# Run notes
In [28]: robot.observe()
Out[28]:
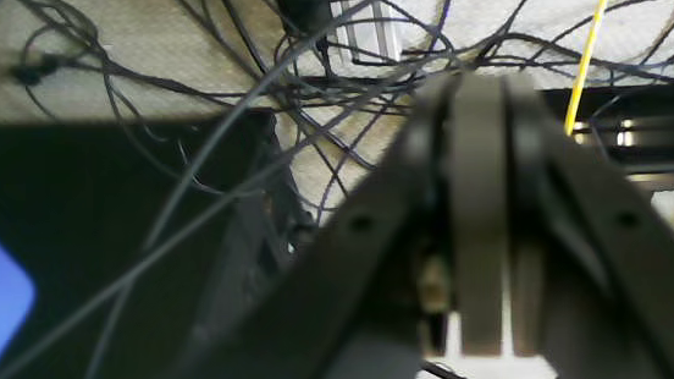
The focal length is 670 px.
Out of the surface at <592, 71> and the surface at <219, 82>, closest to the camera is the surface at <592, 71>.
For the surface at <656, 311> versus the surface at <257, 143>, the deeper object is the surface at <257, 143>.
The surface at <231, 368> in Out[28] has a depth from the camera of 68 millimeters.
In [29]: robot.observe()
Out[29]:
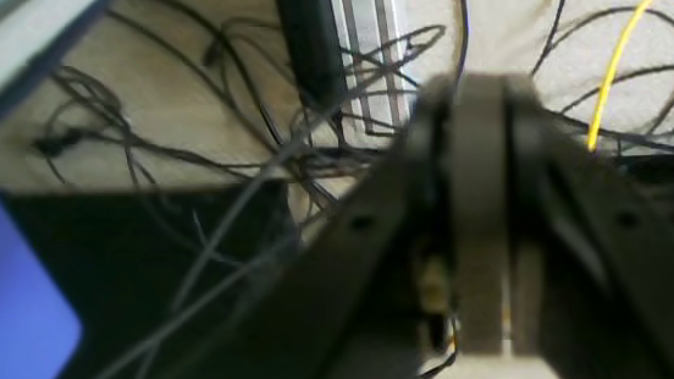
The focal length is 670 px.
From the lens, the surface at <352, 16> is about 657 millimeters away.
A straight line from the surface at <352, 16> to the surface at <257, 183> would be 283 millimeters long.
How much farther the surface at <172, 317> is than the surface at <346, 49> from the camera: 109 millimeters.
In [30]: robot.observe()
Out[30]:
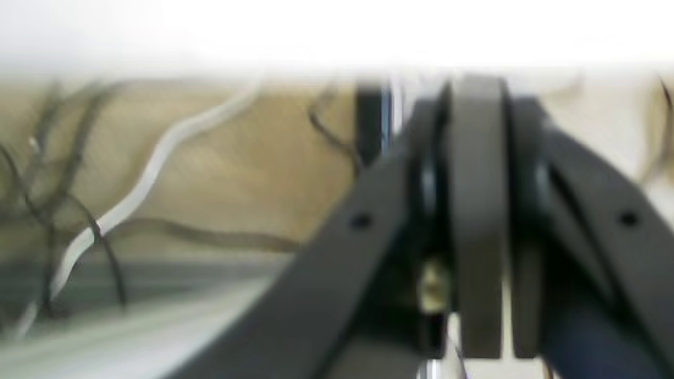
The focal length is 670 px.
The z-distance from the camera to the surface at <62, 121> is 1044 millimeters.
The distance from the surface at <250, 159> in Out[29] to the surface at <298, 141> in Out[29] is 77 millimeters.
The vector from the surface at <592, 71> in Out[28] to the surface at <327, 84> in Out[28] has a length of 300 millimeters.
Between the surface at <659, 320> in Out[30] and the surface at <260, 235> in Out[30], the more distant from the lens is the surface at <260, 235> in Out[30].
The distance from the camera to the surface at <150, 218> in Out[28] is 792 millimeters.
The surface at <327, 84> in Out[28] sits 779 millimeters from the camera.
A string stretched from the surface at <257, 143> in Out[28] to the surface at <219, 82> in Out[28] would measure 83 millimeters.
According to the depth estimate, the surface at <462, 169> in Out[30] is 95 millimeters from the camera.
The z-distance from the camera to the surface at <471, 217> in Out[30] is 92 millimeters.
